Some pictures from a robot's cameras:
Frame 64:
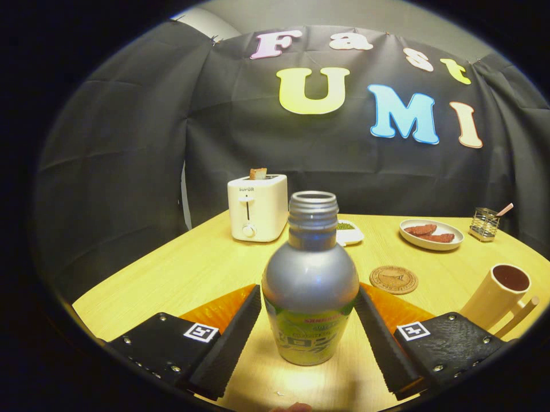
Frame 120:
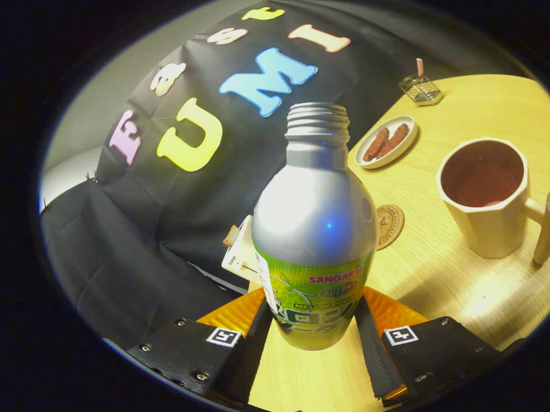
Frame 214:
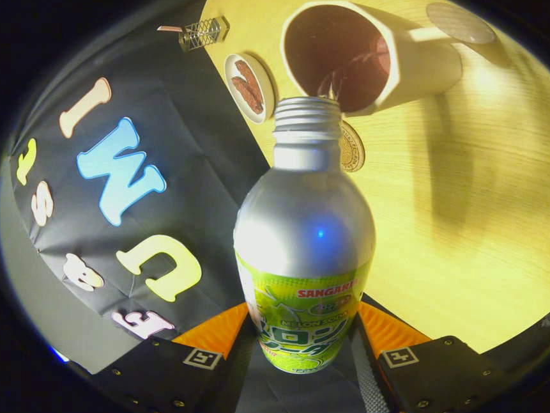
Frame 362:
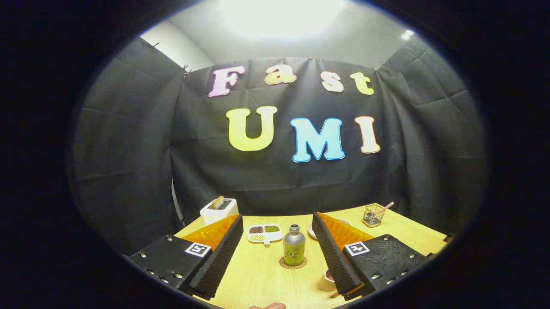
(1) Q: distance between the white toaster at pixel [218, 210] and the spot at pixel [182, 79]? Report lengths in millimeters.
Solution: ~1194 millimeters
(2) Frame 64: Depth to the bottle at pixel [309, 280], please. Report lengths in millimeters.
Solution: About 89 millimeters from the camera.
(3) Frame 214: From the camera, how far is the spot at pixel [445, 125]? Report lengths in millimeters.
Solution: It's 130 millimeters away.
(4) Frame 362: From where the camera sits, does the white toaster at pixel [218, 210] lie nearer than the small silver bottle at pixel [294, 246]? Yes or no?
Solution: No.
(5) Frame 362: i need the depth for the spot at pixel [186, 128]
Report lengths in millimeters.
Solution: 773 millimeters or so.
